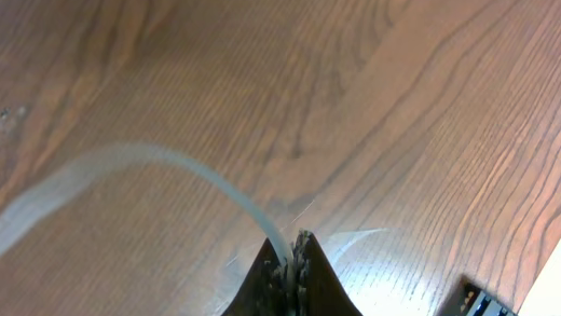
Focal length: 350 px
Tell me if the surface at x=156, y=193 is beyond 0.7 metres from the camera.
nope
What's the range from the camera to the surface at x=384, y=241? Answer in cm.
Somewhere near 33.7 centimetres.
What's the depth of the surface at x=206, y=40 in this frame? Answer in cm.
About 32.5 centimetres from the camera.
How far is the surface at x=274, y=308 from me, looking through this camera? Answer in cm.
6.3 centimetres or so.
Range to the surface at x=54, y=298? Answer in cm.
Maybe 30.4 centimetres.
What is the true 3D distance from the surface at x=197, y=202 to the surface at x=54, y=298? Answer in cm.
Somewhere around 14.4 centimetres.
